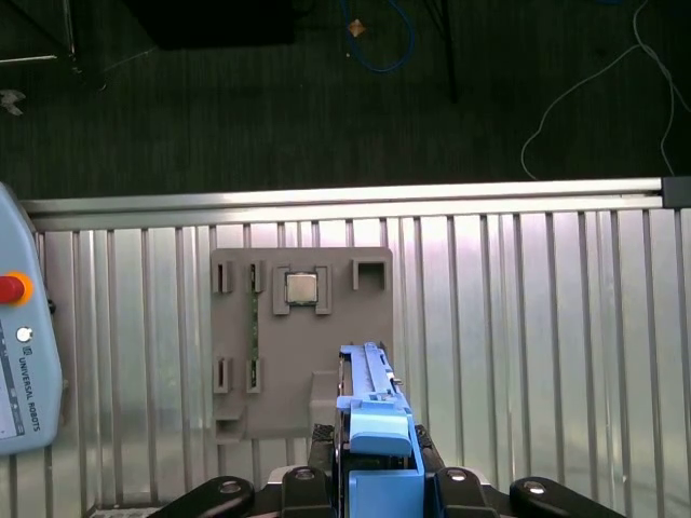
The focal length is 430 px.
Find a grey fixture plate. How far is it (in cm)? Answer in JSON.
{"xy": [302, 325], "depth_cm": 48.4}
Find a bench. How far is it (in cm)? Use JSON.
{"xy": [541, 325], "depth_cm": 50.2}
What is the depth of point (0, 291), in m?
0.430
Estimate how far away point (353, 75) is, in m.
1.327
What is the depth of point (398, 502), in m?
0.113
